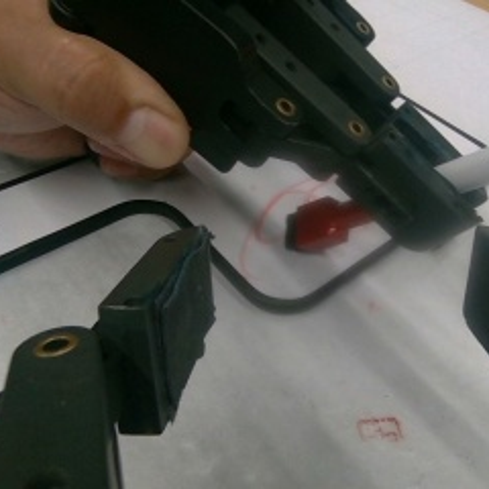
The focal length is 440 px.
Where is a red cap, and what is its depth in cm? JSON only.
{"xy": [327, 223], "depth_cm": 16.3}
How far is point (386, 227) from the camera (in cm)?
13.7
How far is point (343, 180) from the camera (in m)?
0.128
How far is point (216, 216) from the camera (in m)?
0.187
